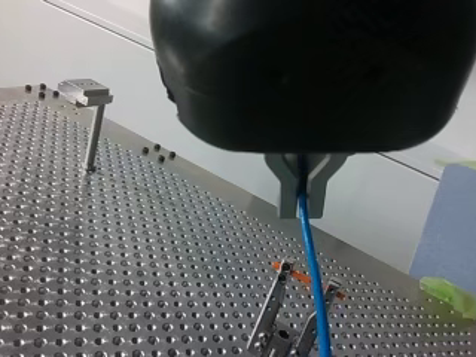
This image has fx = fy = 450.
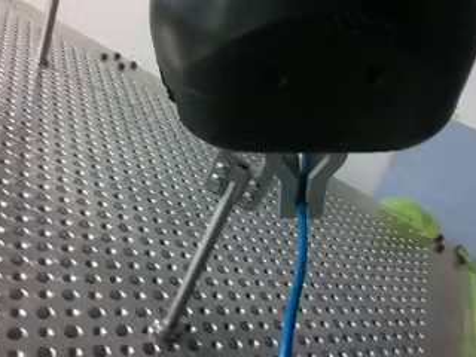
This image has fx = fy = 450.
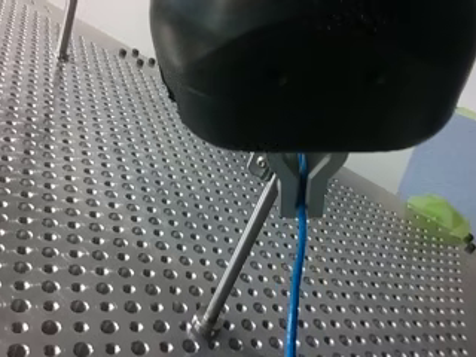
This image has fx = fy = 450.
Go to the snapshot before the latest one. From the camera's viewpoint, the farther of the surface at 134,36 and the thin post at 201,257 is the surface at 134,36.
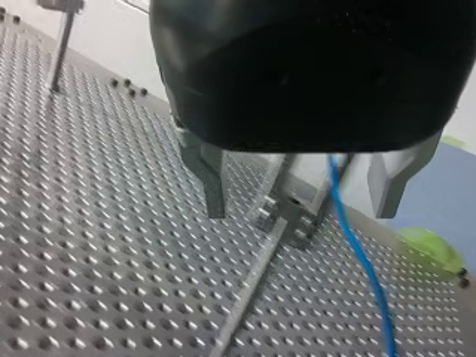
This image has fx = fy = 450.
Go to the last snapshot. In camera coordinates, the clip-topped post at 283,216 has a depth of 21.3 centimetres.
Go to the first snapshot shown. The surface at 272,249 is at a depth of 56.5 centimetres.
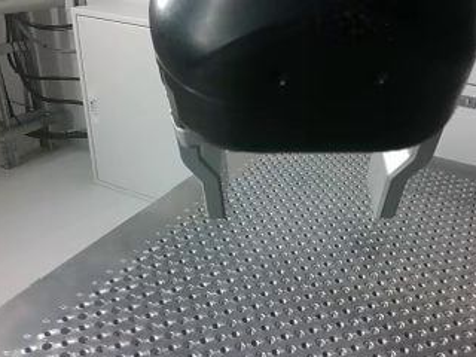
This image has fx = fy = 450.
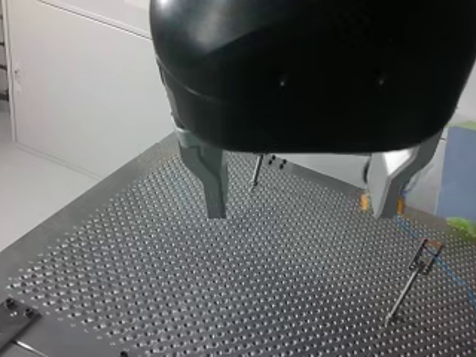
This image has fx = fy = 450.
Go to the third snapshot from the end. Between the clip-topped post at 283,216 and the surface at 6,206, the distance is 21.6 centimetres.
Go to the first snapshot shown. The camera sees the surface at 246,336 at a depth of 41.5 centimetres.
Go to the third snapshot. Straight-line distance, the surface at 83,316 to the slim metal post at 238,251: 8.8 centimetres.
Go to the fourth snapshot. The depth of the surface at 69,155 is 42.5 centimetres.
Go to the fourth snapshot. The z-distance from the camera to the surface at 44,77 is 56.9 centimetres.
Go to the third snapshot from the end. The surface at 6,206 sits 32.8 centimetres from the camera.
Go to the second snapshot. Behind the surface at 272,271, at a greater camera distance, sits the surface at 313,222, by 10.5 centimetres.
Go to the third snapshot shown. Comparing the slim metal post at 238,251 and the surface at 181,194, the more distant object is the surface at 181,194.
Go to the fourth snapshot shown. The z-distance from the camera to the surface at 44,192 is 35.8 centimetres.
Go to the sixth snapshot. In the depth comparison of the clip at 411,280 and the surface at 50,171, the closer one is the clip at 411,280.
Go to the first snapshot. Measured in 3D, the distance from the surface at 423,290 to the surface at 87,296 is 42.3 centimetres.
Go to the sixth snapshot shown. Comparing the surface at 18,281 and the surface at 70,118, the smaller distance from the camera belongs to the surface at 18,281.
